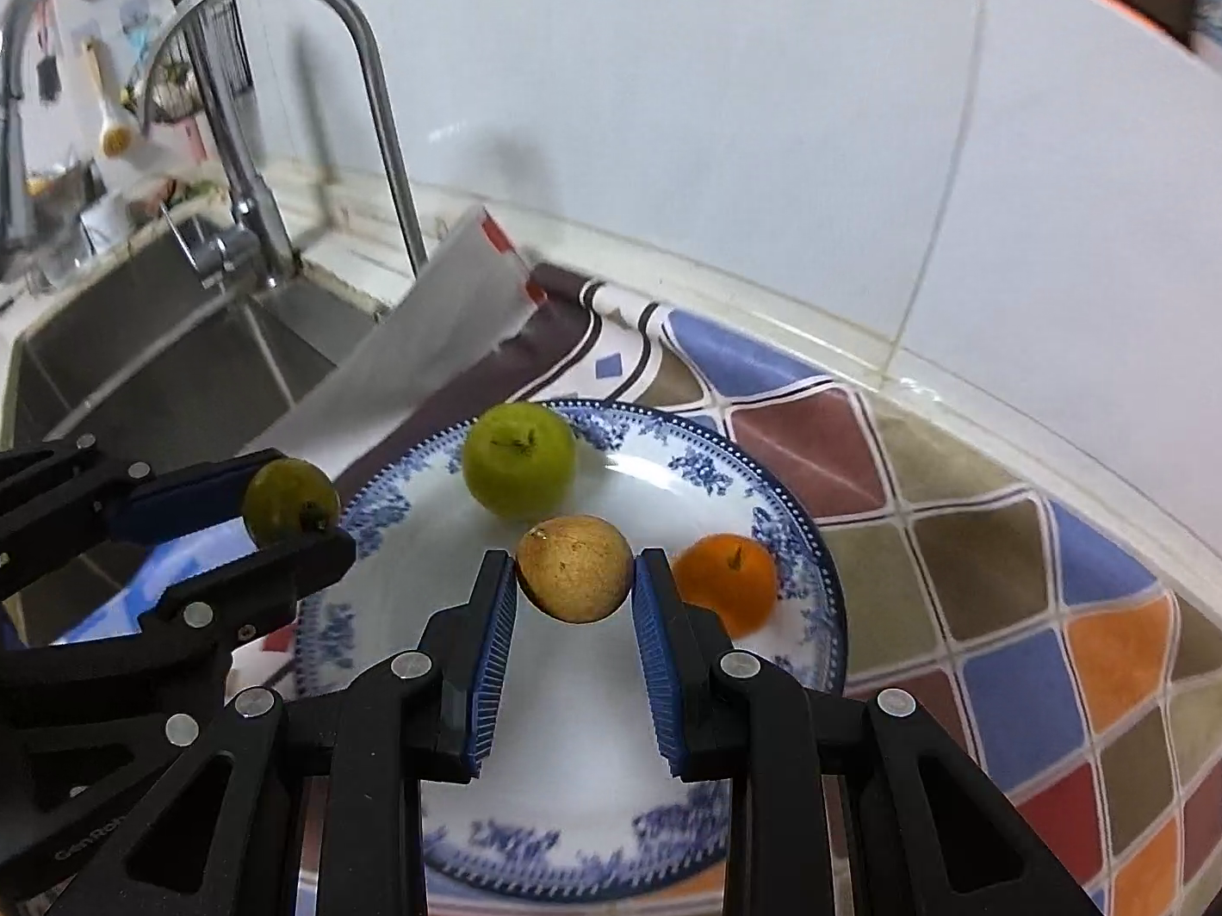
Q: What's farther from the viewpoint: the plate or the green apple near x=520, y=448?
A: green apple
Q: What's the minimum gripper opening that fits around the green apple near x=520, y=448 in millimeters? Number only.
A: 45
